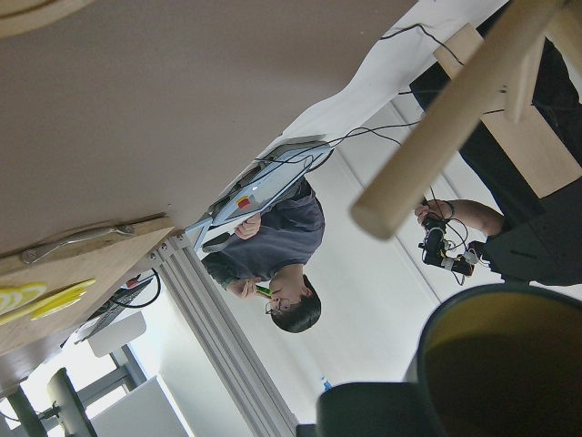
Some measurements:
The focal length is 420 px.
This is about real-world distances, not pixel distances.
direct distance pixel (460, 71)–pixel (432, 226)	113.5 cm
pixel (222, 20) z distance from camera	25.0 cm
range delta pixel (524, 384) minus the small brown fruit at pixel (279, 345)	not in frame
pixel of the rack dowel	(436, 127)
